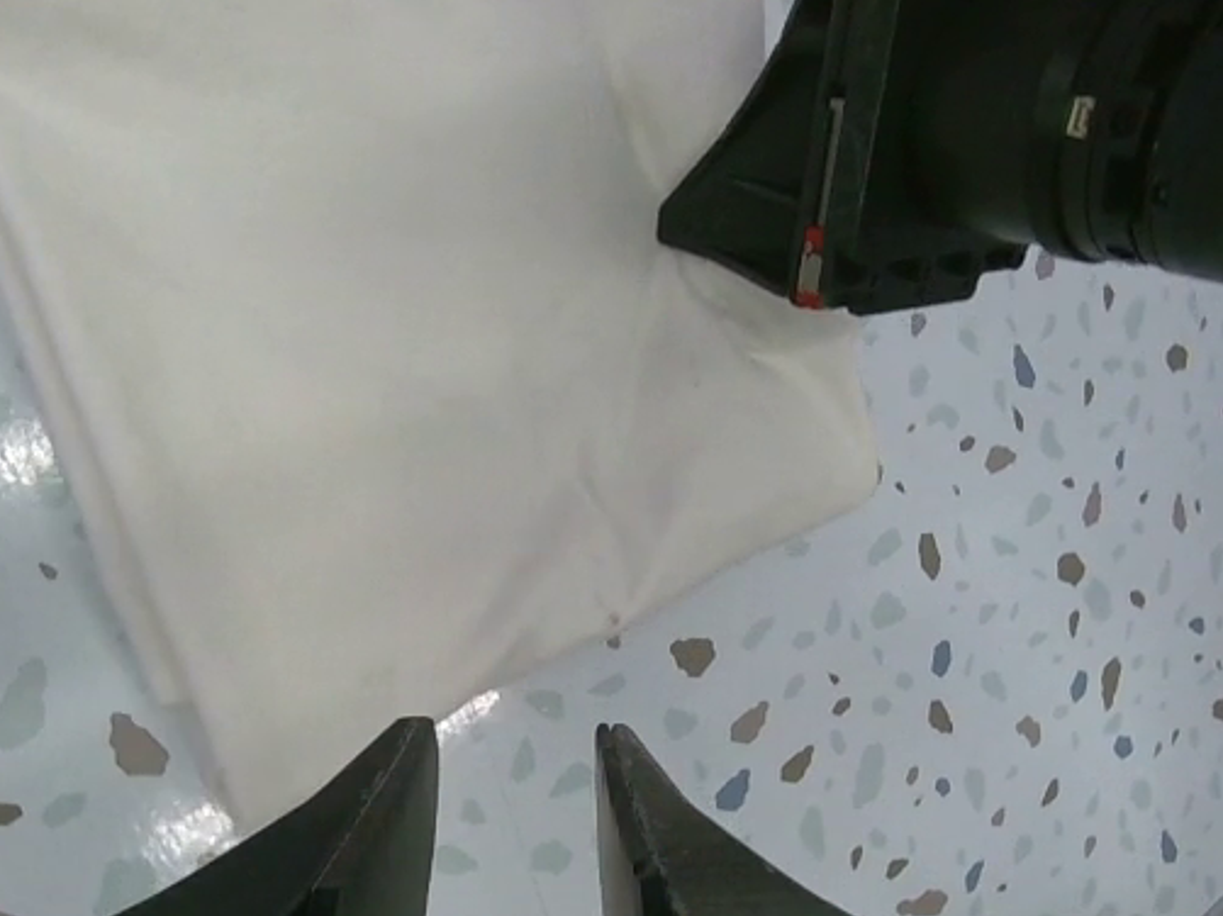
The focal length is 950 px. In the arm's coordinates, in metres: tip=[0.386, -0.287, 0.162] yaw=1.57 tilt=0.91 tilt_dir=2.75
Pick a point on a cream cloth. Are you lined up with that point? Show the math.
Cream cloth: at (400, 420)
Going straight down, the gripper lands at: (306, 652)
Error right in the image ≈ 0.027 m
Error up in the image ≈ 0.069 m
Image right, in the arm's axes = (cos(yaw), sin(yaw)) = (cos(1.57), sin(1.57)) = (0.001, 1.000)
Image up, in the arm's axes = (-sin(yaw), cos(yaw)) = (-1.000, 0.001)
Move = error right × image right + error up × image up = 0.027 × (0.001, 1.000) + 0.069 × (-1.000, 0.001) = (-0.069, 0.027) m
Target = tip + move = (0.386, -0.287) + (-0.069, 0.027) = (0.317, -0.260) m
Distance to move = √((-0.069)² + 0.027²) = 0.074 m
Lined up (within 0.02 m)? 0.074 ≥ 0.02, so no
